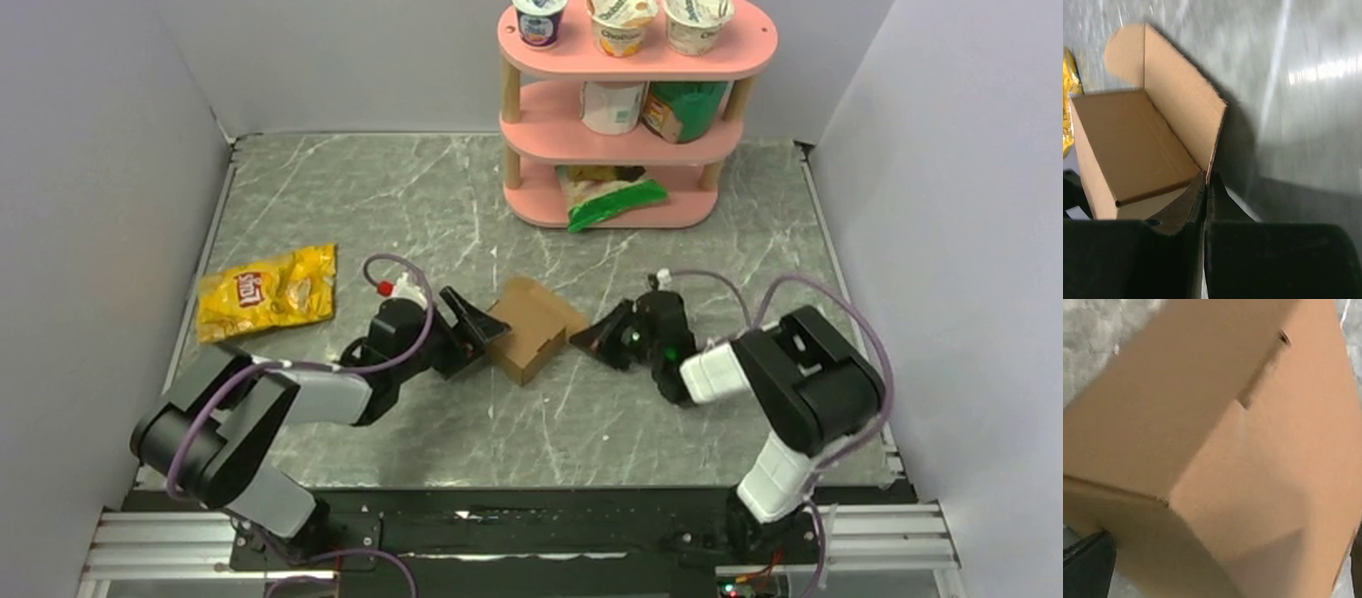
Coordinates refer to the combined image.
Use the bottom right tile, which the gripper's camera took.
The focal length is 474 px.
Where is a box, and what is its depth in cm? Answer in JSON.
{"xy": [1214, 438], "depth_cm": 12.0}
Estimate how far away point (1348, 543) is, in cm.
20.6
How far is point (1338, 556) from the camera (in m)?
0.199
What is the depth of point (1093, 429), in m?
0.138
